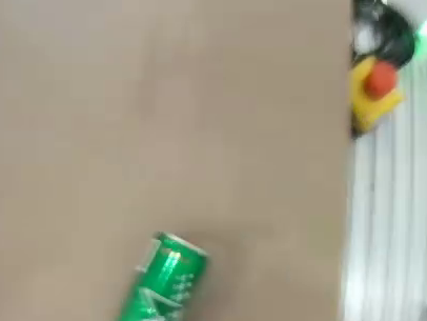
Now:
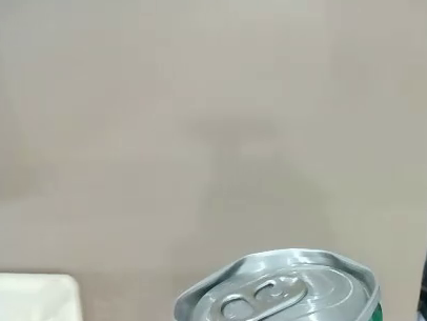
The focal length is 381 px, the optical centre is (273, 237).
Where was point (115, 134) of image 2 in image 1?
[40, 268]
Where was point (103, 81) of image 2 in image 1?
[34, 219]
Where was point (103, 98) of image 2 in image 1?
[33, 234]
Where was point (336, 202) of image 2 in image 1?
out of view
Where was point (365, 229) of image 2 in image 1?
out of view
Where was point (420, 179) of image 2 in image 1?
out of view
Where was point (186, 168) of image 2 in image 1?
[97, 308]
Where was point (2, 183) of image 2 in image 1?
out of view
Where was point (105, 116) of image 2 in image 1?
[33, 251]
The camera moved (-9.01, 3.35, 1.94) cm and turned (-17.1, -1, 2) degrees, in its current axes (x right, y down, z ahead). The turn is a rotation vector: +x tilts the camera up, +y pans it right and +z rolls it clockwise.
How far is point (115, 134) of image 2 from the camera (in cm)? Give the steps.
In image 1: (40, 268)
Lens distortion: too large to triangulate
Depth by eye: about 32.7 cm
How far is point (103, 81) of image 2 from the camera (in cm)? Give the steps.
In image 1: (34, 219)
Lens distortion: too large to triangulate
Depth by eye: about 31.6 cm
